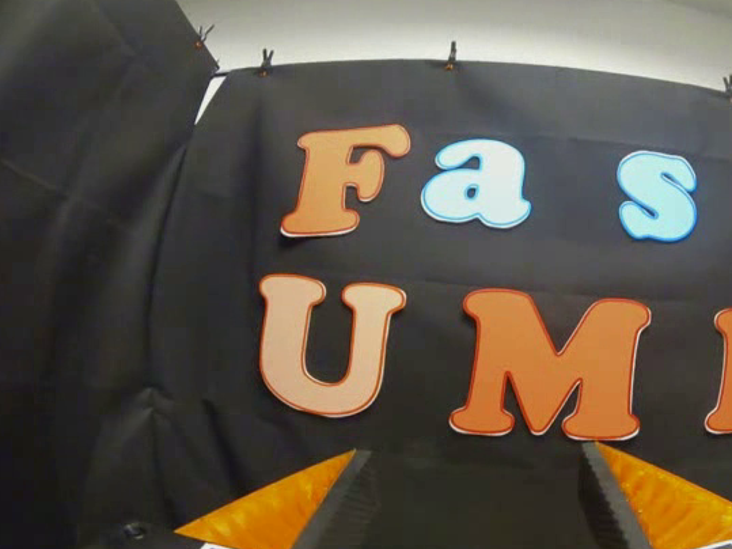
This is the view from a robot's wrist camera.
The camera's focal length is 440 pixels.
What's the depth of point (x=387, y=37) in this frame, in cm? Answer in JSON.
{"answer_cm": 176.4}
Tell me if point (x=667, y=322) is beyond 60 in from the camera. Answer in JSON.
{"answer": false}
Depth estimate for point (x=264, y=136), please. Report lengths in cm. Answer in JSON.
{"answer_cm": 106.0}
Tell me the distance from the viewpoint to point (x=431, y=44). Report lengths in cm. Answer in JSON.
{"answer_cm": 170.5}
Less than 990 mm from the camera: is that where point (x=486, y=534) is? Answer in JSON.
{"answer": true}
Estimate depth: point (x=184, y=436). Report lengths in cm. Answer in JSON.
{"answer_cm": 83.6}
